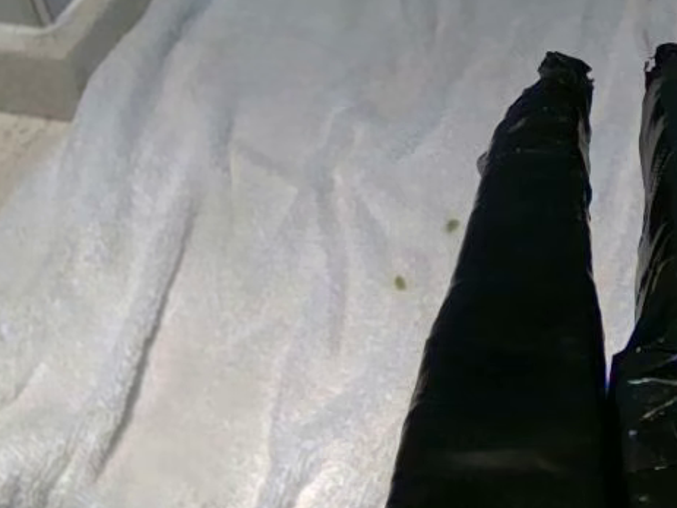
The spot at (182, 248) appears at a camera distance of 432 mm.
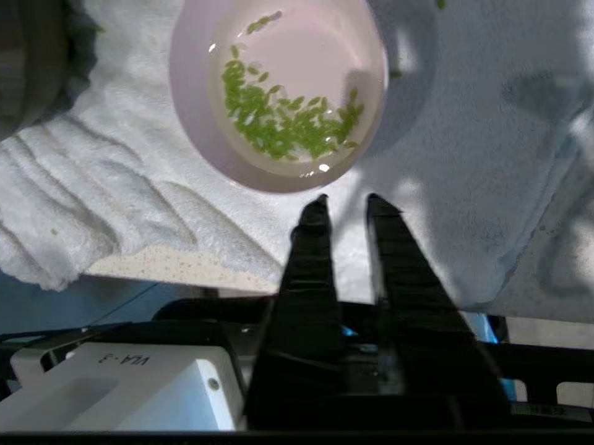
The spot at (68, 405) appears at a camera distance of 360 mm.
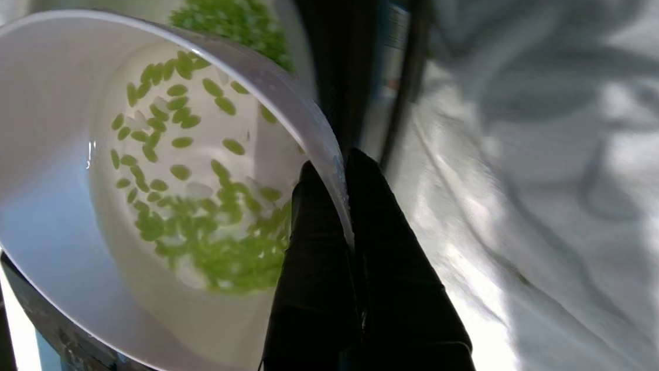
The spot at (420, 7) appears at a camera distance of 248 mm.
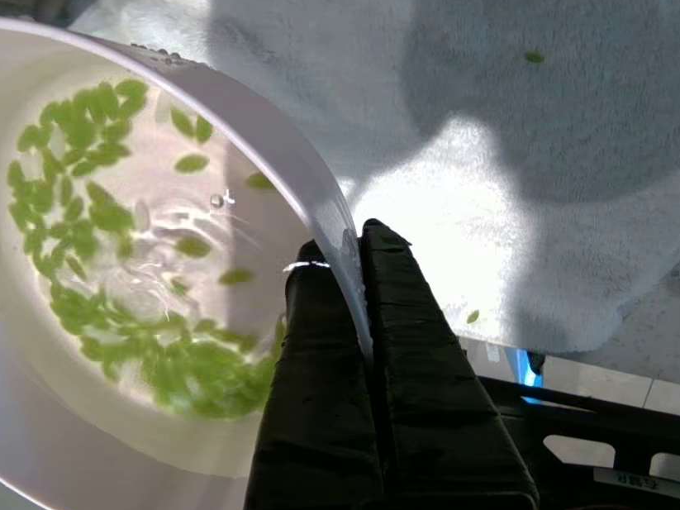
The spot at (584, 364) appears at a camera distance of 295 mm.
